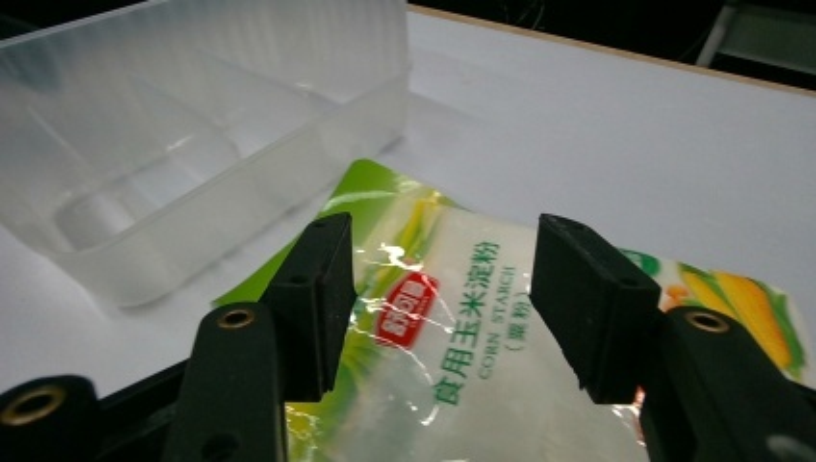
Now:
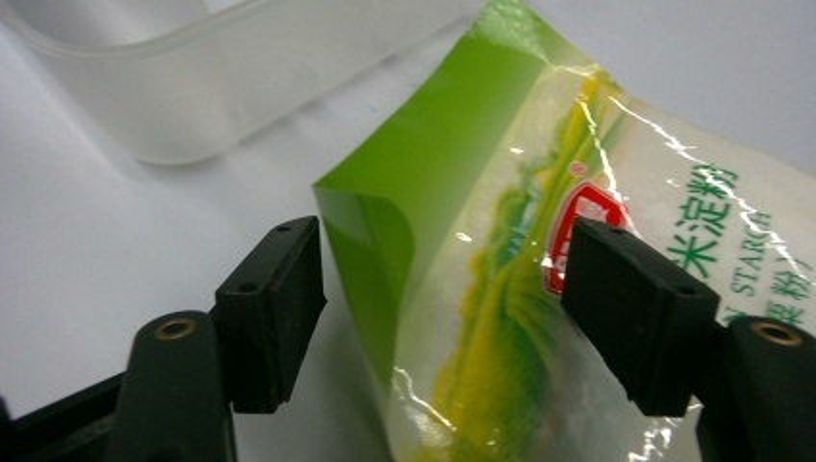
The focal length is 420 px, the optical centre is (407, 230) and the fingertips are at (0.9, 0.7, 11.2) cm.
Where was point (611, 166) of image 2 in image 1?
[429, 256]
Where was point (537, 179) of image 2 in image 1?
[376, 275]
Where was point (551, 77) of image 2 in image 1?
[397, 205]
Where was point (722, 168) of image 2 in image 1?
[490, 243]
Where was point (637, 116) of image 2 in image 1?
[447, 219]
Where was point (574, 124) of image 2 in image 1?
[407, 233]
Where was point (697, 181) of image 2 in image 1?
[477, 255]
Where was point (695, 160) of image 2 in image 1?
[478, 241]
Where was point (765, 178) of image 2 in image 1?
[516, 243]
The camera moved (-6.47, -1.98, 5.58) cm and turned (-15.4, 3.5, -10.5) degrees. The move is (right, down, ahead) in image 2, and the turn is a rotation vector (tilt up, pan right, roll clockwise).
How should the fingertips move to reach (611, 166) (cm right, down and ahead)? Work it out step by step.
Same point in image 1: (429, 256)
Lens distortion: small
Corrected for the turn = (429, 256) rotated by (15.4, -3.5, 10.5) degrees = (409, 144)
Disparity in x = 409 - 611 = -202 px
Pixels from centre = 409 - 407 = 2 px
Depth = (focal length * move right - pixels from centre * move ahead) / disparity = (420 * (-6.47) - 2 * 5.58) / (-202) = (-2717.4 - 11.16) / (-202) = -2728.56 / (-202) = 13.5 cm
Right of the camera = (x - centre x) * depth / focal length = (611 - 407) * 13.5 / 420 = 6.6 cm
Down from the camera = (y - centre y) * depth / focal length = (166 - 230) * 13.5 / 420 = -2.1 cm
From the fingertips = (right, down, depth) - fingertips = (6.6, -2.1, 13.5) - (0.9, 0.7, 11.2) = (5.7, -2.8, 2.3) cm
Between the fingers? no
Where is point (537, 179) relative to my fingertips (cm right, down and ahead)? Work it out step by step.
Same point in image 1: (376, 275)
Lens distortion: small
Corrected for the turn = (376, 275) rotated by (15.4, -3.5, 10.5) degrees = (352, 153)
Disparity in x = 352 - 537 = -185 px
Pixels from centre = 352 - 407 = -55 px
Depth = (focal length * move right - pixels from centre * move ahead) / disparity = (420 * (-6.47) - (-55) * 5.58) / (-185) = (-2717.4 - (-306.9)) / (-185) = -2410.5 / (-185) = 13.0 cm
Right of the camera = (x - centre x) * depth / focal length = (537 - 407) * 13.0 / 420 = 4.0 cm
Down from the camera = (y - centre y) * depth / focal length = (179 - 230) * 13.0 / 420 = -1.6 cm
From the fingertips = (right, down, depth) - fingertips = (4.0, -1.6, 13.0) - (0.9, 0.7, 11.2) = (3.1, -2.3, 1.8) cm
Between the fingers? no
